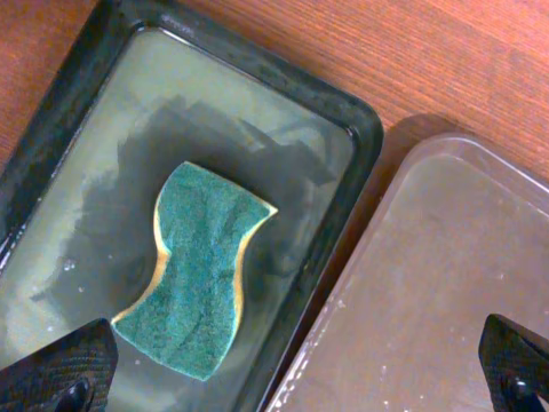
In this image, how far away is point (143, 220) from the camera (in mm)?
253

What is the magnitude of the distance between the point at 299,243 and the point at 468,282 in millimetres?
133

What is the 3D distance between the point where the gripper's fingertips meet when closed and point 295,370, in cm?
18.1

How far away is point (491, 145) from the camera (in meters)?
0.278

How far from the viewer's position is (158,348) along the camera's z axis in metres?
0.219

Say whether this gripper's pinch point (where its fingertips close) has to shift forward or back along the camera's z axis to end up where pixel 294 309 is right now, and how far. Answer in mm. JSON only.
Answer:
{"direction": "forward", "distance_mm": 156}

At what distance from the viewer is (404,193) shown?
269mm

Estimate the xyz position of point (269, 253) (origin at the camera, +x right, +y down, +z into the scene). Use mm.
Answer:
(-3, 33, 259)

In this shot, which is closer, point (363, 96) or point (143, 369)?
point (143, 369)

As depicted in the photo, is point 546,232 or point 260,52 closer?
point 260,52

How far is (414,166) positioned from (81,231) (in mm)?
236

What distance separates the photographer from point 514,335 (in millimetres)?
78

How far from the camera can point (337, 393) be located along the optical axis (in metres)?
0.259

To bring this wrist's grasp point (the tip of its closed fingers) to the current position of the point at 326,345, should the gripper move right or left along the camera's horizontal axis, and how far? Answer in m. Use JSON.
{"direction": "right", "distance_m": 0.031}

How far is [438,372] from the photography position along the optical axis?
0.266 metres

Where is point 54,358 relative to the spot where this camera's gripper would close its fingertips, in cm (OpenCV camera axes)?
(-4.9, -0.4, -1.9)

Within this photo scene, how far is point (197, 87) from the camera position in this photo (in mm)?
260

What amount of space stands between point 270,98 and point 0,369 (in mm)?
246

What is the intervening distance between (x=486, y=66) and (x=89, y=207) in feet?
1.024

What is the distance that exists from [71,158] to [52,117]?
27 mm

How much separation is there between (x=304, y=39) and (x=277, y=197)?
0.388ft

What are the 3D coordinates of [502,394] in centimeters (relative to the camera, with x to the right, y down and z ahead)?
(5.3, 4.4, 8.2)

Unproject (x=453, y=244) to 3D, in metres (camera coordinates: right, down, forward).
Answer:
(0.135, 0.029, 0.271)

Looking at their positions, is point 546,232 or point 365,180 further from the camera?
point 546,232

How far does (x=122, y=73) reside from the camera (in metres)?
0.256
